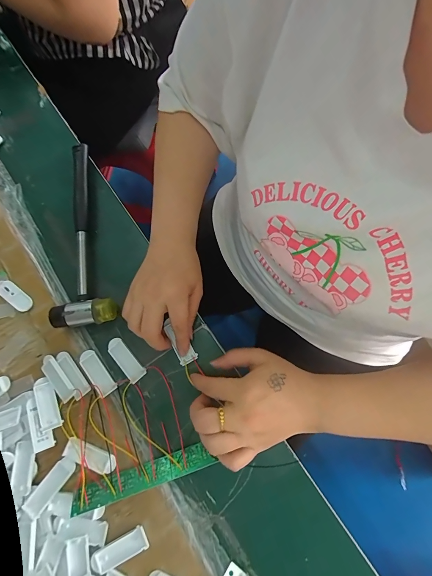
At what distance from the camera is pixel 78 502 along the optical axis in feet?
0.941

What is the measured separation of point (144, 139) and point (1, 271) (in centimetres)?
47.3

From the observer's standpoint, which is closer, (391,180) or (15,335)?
(391,180)

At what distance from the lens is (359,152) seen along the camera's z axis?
20.5cm

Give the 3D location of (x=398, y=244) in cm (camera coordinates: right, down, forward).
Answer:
(13.5, -3.2, 21.0)

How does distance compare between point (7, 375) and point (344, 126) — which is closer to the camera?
point (344, 126)

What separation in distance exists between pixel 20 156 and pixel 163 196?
241 mm

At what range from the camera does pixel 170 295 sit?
30.0cm

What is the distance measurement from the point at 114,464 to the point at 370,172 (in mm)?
368

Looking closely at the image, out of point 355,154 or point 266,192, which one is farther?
point 266,192

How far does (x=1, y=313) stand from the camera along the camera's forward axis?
34.9cm

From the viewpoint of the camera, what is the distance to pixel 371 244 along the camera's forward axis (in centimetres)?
22.3

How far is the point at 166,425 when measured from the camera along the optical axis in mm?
322

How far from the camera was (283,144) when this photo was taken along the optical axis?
0.772 feet

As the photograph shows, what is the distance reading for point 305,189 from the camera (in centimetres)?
24.0

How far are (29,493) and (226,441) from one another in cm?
21.9

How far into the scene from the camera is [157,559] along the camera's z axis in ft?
0.938

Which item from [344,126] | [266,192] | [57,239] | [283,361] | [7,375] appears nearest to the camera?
[344,126]

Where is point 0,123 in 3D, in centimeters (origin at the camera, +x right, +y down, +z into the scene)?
(-32.6, -25.0, 43.1)

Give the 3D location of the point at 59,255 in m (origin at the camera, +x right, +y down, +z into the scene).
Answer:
(-0.209, -0.043, 0.381)

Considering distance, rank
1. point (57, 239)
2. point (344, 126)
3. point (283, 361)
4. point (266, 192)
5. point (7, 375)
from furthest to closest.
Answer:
point (57, 239), point (7, 375), point (283, 361), point (266, 192), point (344, 126)

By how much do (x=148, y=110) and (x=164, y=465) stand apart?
0.710 metres

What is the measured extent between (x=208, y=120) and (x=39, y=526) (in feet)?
1.558
